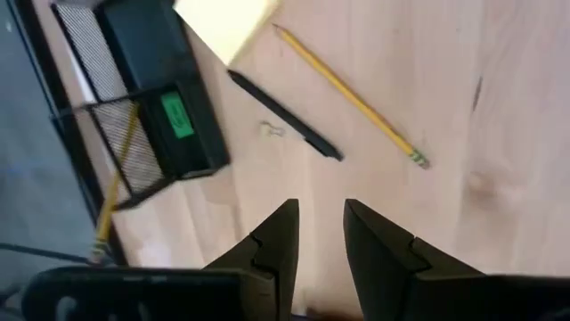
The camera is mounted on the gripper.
Q: Camera distance of the pen at (285,117)? (in centimetres) Use a full sentence.
A: The pen at (285,117) appears at a camera distance of 28.7 centimeters.
Q: Please compare point (241,155) and point (419,146) and say which is nearer to the camera. Use a full sentence.
A: Between point (419,146) and point (241,155), the nearer to the camera turns out to be point (419,146).
Q: what depth is point (186,48) at
(in centimetres) Use a full sentence.
A: Point (186,48) lies at roughly 29.5 centimeters from the camera.
Q: Checking: how far is point (82,283) from my camera right now? (in centimetres) Use a full sentence.
A: Point (82,283) sits 3.5 centimeters from the camera.
